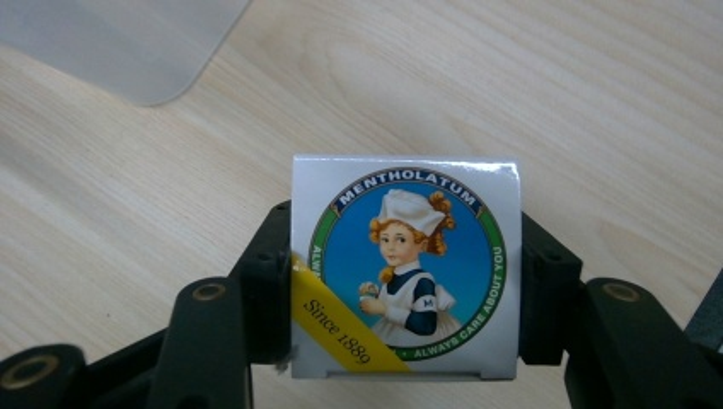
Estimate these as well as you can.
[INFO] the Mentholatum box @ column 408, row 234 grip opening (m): 0.047
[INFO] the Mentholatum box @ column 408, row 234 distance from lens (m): 0.077
